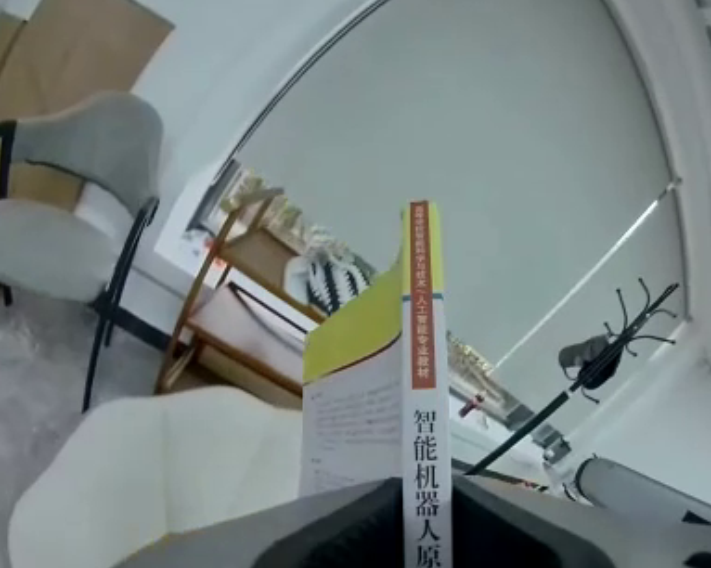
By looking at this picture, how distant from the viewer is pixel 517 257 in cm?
128.2

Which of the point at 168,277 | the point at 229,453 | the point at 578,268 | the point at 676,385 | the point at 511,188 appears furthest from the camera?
the point at 676,385

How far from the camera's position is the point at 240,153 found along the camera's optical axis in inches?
41.58

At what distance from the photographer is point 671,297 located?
4.875ft

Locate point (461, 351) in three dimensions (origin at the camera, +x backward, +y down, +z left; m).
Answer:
(-1.602, 0.409, -0.647)

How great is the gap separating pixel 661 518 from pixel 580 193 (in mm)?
1612

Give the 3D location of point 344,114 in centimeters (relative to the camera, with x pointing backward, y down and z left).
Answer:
(-103.3, -63.9, 6.2)

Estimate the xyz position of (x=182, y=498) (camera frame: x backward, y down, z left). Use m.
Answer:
(-0.484, 0.439, 0.413)

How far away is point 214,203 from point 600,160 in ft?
6.06

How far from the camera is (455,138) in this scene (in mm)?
1074

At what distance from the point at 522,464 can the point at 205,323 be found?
100.54 inches

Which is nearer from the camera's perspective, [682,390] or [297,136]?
[297,136]

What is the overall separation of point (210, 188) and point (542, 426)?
9.964 feet

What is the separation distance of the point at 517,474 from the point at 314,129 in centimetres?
278.8

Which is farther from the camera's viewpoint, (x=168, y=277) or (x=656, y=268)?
(x=656, y=268)

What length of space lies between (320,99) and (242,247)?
0.66 m

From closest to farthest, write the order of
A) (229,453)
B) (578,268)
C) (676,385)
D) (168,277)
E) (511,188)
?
(229,453)
(168,277)
(511,188)
(578,268)
(676,385)

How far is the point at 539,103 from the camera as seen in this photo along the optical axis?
100.9 cm

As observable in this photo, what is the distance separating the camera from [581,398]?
1839 mm

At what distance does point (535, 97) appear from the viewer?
1.00m

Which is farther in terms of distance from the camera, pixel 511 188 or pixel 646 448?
pixel 646 448

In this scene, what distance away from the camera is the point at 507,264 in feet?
4.25

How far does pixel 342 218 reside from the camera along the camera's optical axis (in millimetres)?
1175
